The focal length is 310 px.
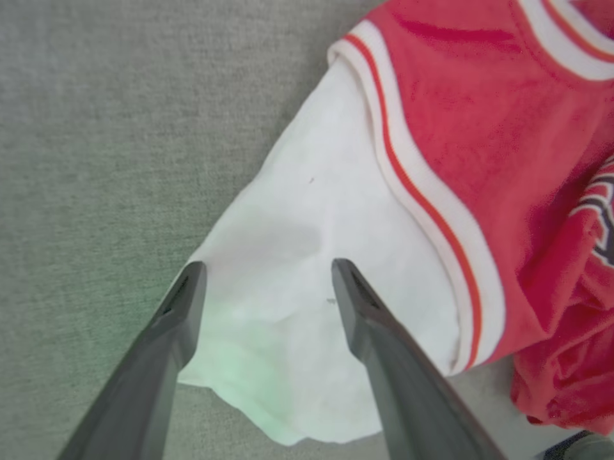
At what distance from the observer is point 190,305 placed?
7.8 cm

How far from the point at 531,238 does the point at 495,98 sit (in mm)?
63

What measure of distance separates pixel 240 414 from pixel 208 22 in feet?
0.485

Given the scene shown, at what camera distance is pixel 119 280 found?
0.101m

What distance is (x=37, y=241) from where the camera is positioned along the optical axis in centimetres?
9.1

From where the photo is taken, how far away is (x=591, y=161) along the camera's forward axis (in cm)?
15.5

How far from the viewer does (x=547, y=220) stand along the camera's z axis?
15.0 centimetres

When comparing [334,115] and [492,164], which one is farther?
[492,164]

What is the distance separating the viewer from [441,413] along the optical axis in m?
0.059

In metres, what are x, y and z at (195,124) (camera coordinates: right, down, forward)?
(-0.037, -0.035, 0.100)

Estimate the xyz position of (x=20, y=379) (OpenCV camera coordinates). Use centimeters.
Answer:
(-9.9, 5.2, 9.7)

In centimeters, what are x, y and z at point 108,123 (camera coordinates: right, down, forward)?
(-6.3, -3.4, 9.2)

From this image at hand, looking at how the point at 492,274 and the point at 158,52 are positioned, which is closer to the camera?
the point at 158,52

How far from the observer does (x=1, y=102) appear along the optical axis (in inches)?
3.23

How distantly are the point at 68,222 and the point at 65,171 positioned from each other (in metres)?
0.016

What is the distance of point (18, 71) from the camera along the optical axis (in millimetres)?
82

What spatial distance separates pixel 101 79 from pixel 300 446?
0.165m

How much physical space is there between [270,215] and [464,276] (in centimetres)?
8.2

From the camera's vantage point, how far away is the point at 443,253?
5.13 inches

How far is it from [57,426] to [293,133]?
0.136 metres

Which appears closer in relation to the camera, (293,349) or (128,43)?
(128,43)
